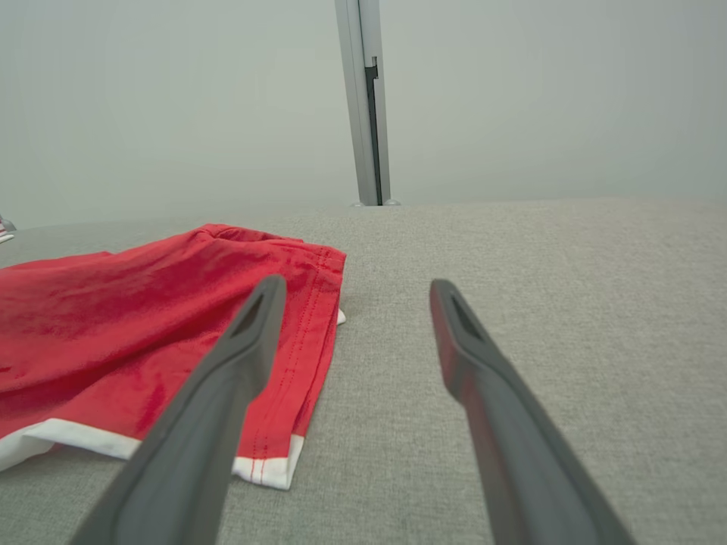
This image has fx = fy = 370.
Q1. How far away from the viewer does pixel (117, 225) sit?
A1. 48.0 centimetres

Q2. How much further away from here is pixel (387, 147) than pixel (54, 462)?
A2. 48.6 centimetres

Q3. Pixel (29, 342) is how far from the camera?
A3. 20.1 centimetres

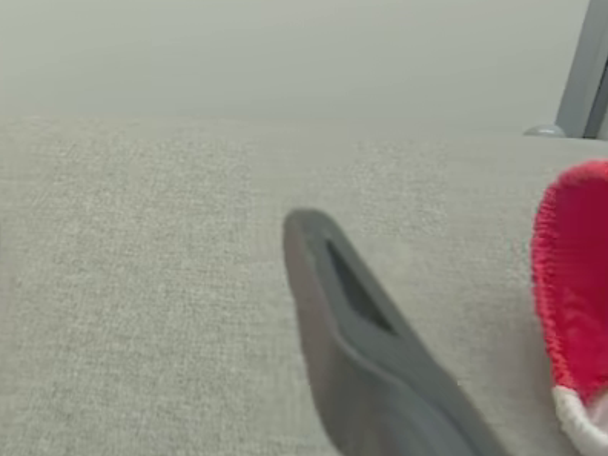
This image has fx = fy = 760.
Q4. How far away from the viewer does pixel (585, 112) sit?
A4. 75.6 centimetres

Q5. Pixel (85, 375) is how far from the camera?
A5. 24.6 centimetres

